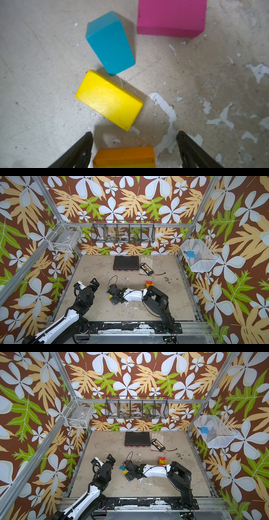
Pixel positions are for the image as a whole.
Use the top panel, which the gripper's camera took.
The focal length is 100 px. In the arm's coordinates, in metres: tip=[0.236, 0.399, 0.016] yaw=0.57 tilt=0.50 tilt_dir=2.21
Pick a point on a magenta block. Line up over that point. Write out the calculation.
Magenta block: at (172, 17)
Spot straight below the gripper: (133, 134)
Error right in the picture ≈ 0.035 m
Error up in the picture ≈ 0.105 m
Picture right, in the arm's axes = (cos(yaw), sin(yaw)) = (cos(0.57), sin(0.57)) = (0.842, 0.540)
Picture up, in the arm's axes = (-sin(yaw), cos(yaw)) = (-0.540, 0.842)
Move = error right × picture right + error up × picture up = 0.035 × (0.842, 0.540) + 0.105 × (-0.540, 0.842) = (-0.027, 0.107) m
New position = tip + move = (0.236, 0.399) + (-0.027, 0.107) = (0.209, 0.506) m
Length of the move = √((-0.027)² + 0.107²) = 0.110 m
Lined up before the move (within 0.02 m)? 0.110 ≥ 0.02, so no
